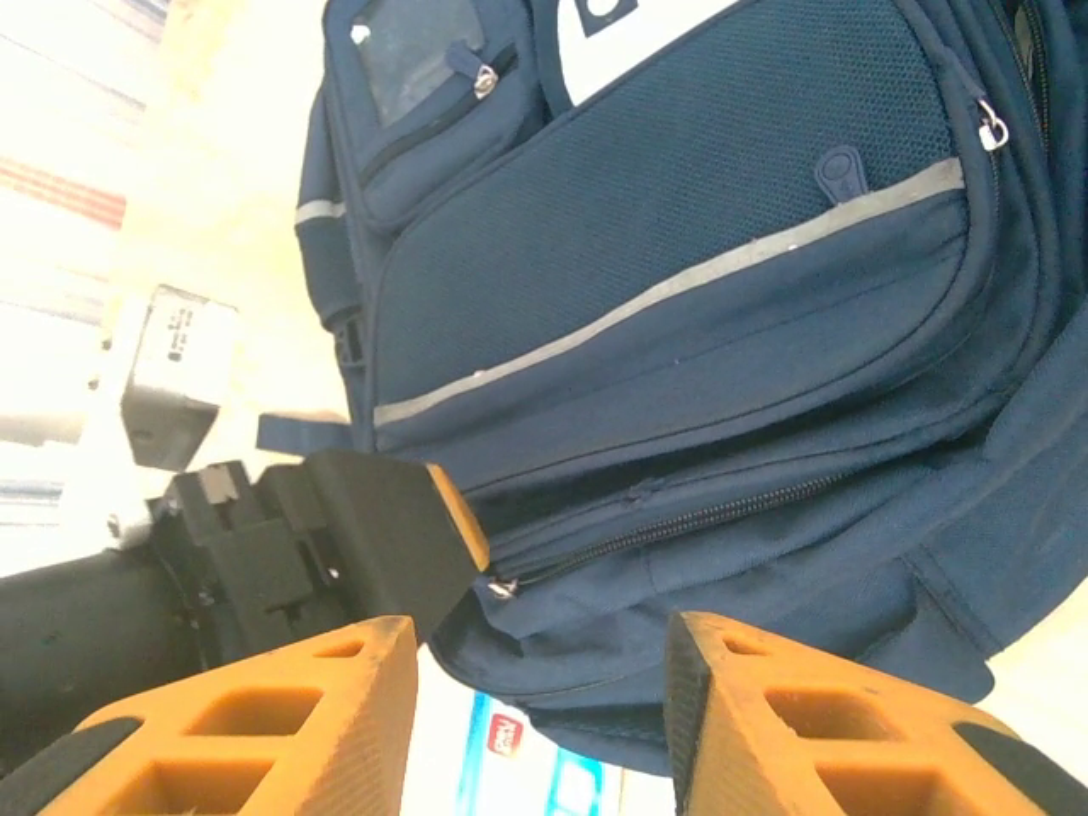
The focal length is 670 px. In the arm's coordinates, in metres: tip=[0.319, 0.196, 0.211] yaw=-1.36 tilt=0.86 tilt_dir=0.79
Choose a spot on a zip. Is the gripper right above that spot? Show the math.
Zip: pixel (711, 517)
Going straight down, the gripper lands at: (758, 601)
Error right in the image ≈ -0.011 m
Error up in the image ≈ 0.023 m
Image right, in the arm's axes = (cos(yaw), sin(yaw)) = (cos(-1.36), sin(-1.36)) = (0.209, -0.978)
Image up, in the arm's axes = (-sin(yaw), cos(yaw)) = (0.978, 0.209)
Move = error right × image right + error up × image up = -0.011 × (0.209, -0.978) + 0.023 × (0.978, 0.209) = (0.020, 0.016) m
Goal = tip + move = (0.319, 0.196) + (0.020, 0.016) = (0.339, 0.212) m
Distance to move = √(0.020² + 0.016²) = 0.026 m
Lined up (within 0.02 m)? 0.026 ≥ 0.02, so no
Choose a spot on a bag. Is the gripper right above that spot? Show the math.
Bag: pixel (731, 330)
Going straight down, the gripper lands at: (758, 601)
Error right in the image ≈ -0.006 m
Error up in the image ≈ 0.081 m
Image right, in the arm's axes = (cos(yaw), sin(yaw)) = (cos(-1.36), sin(-1.36)) = (0.209, -0.978)
Image up, in the arm's axes = (-sin(yaw), cos(yaw)) = (0.978, 0.209)
Move = error right × image right + error up × image up = -0.006 × (0.209, -0.978) + 0.081 × (0.978, 0.209) = (0.078, 0.023) m
Goal = tip + move = (0.319, 0.196) + (0.078, 0.023) = (0.397, 0.219) m
Distance to move = √(0.078² + 0.023²) = 0.081 m
Lined up (within 0.02 m)? 0.081 ≥ 0.02, so no
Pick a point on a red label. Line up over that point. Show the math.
Red label: pixel (504, 738)
Going straight down, the gripper lands at: (758, 601)
Error right in the image ≈ -0.152 m
Error up in the image ≈ -0.075 m
Image right, in the arm's axes = (cos(yaw), sin(yaw)) = (cos(-1.36), sin(-1.36)) = (0.209, -0.978)
Image up, in the arm's axes = (-sin(yaw), cos(yaw)) = (0.978, 0.209)
Move = error right × image right + error up × image up = -0.152 × (0.209, -0.978) + (-0.075) × (0.978, 0.209) = (-0.105, 0.133) m
Goal = tip + move = (0.319, 0.196) + (-0.105, 0.133) = (0.214, 0.329) m
Distance to move = √((-0.105)² + 0.133²) = 0.169 m
Lined up before the move (within 0.02 m)? 0.169 ≥ 0.02, so no
